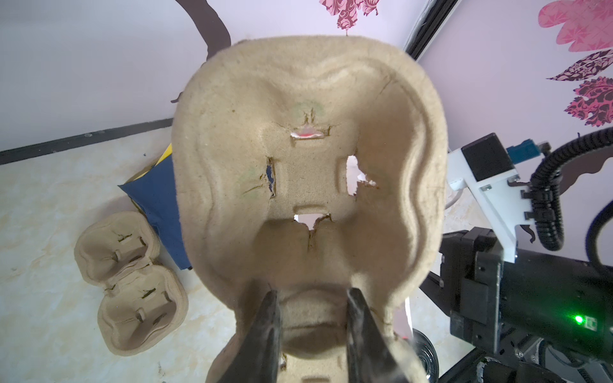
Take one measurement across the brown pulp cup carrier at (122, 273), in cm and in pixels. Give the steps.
True span ~ 21.1 cm
Endpoints: (97, 222), (157, 342)
Span in pixels = sqrt((157 - 97)**2 + (342 - 222)**2) = 134 px
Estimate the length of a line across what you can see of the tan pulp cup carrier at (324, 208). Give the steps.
True span ~ 10.6 cm
Endpoints: (179, 210), (443, 208)
Span in pixels = sqrt((443 - 179)**2 + (210 - 208)**2) = 264 px
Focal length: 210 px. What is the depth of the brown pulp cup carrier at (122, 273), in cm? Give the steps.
Distance = focal length * true span / span in pixels = 210 * 21.1 / 134 = 33.1 cm
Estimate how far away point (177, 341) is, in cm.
38.1
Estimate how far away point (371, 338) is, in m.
0.066
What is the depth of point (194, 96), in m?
0.079
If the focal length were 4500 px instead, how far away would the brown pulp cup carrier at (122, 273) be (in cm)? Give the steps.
Distance = focal length * true span / span in pixels = 4500 * 21.1 / 134 = 708.6 cm
